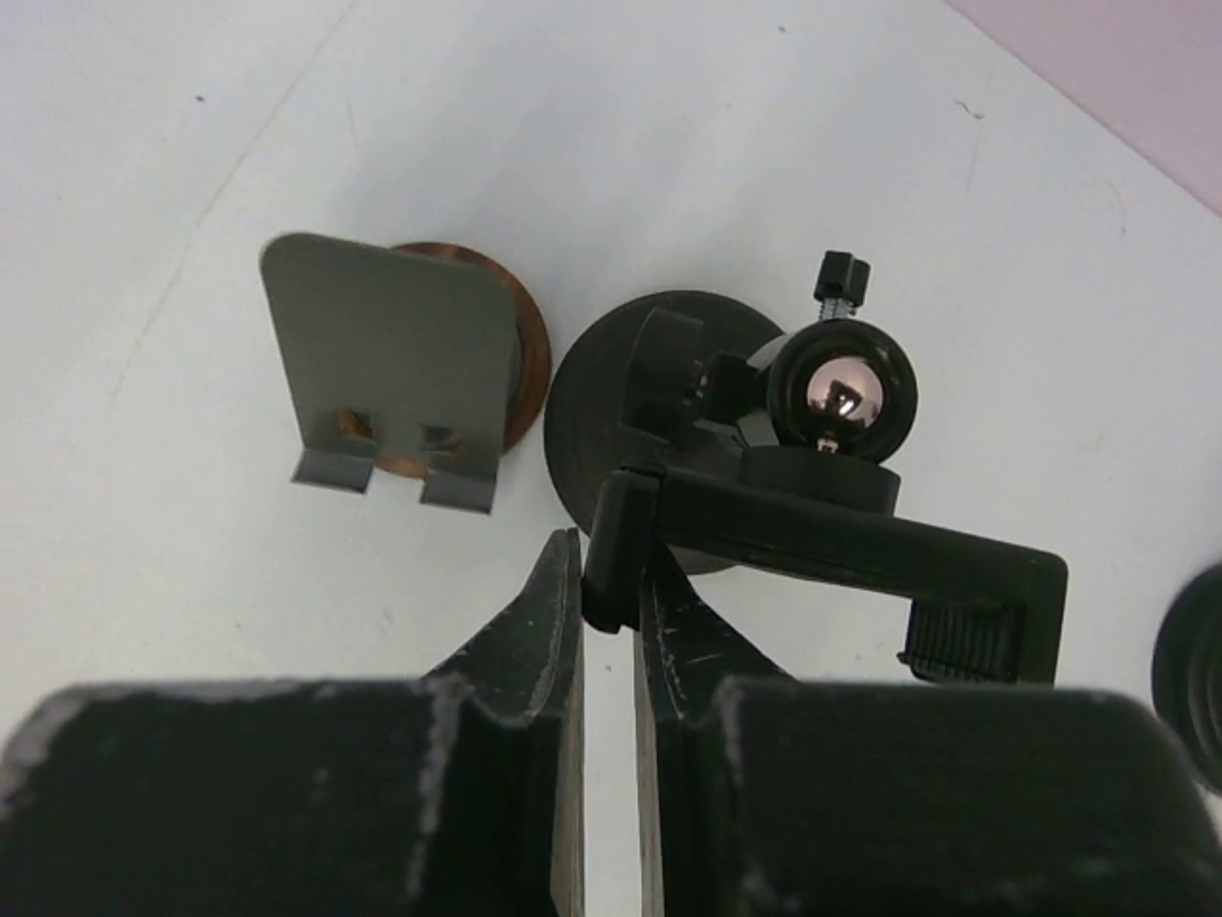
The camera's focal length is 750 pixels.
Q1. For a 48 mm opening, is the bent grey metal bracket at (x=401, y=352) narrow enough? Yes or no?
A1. no

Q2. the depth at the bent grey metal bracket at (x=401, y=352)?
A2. Depth: 21.6 cm.

